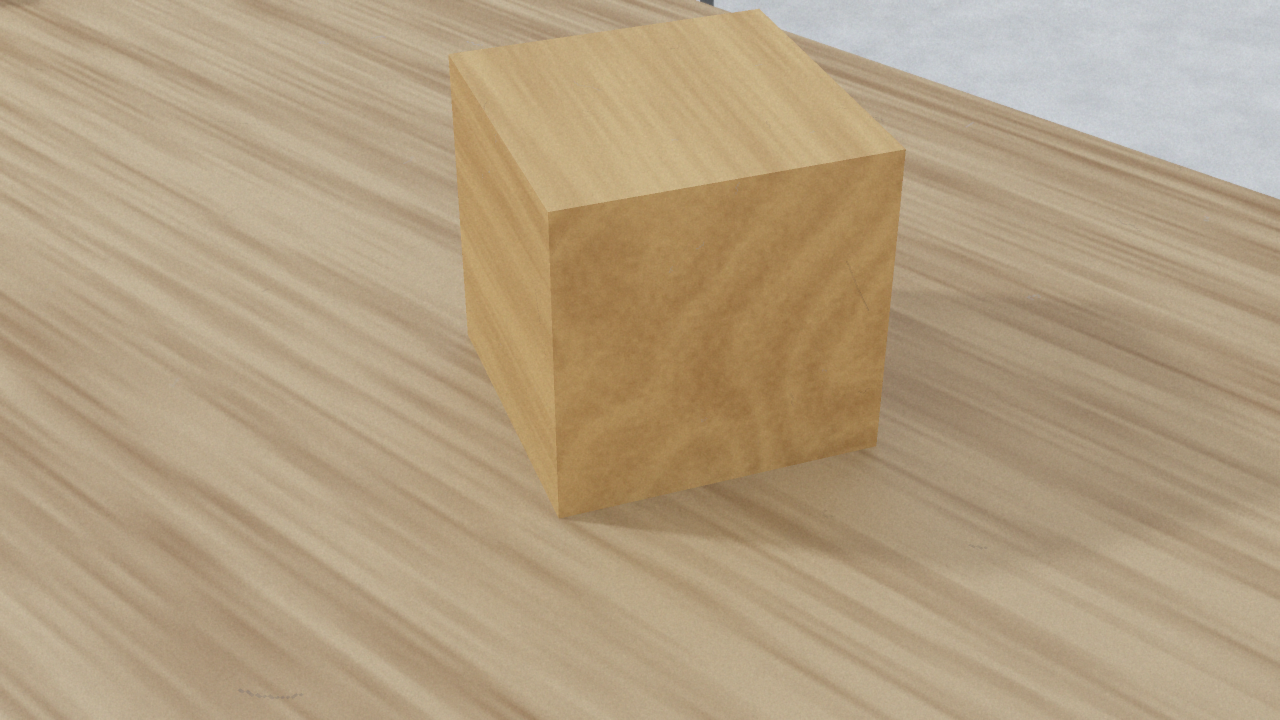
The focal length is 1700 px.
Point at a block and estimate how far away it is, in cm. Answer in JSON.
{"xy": [674, 253], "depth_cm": 26.6}
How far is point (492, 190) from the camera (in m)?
0.29
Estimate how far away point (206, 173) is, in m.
0.39
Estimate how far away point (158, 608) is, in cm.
27.0
